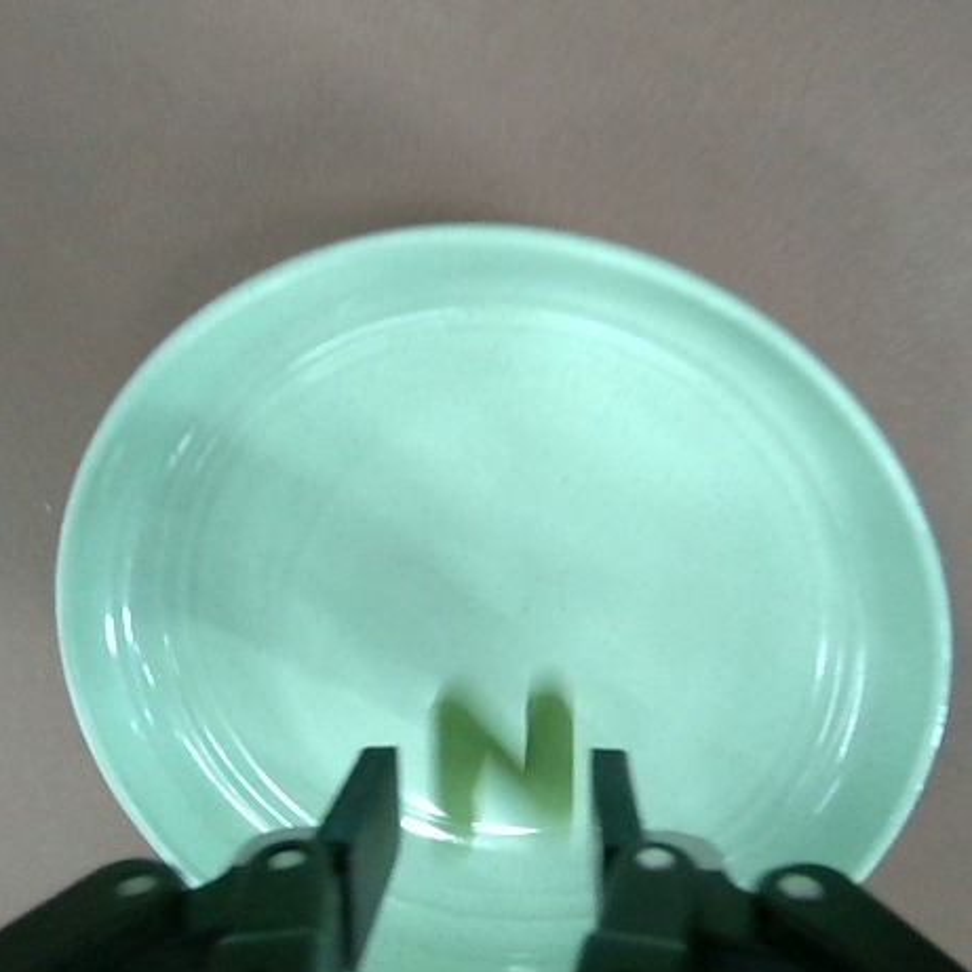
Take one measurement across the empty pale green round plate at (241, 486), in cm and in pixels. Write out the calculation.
Physical span ≈ 19.3 cm
Edges: (101, 773), (883, 438)
Span in the image = √((883 − 101)² + (773 − 438)²) = 851 px
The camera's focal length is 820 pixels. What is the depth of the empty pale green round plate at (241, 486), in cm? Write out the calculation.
Distance = focal length × physical span / span in the image = 820 × 19.3 / 851 = 18.6 cm
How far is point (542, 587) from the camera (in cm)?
19.5
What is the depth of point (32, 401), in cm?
19.6
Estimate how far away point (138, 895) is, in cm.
10.6
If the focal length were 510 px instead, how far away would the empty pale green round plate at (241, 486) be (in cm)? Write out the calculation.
Distance = focal length × physical span / span in the image = 510 × 19.3 / 851 = 11.6 cm
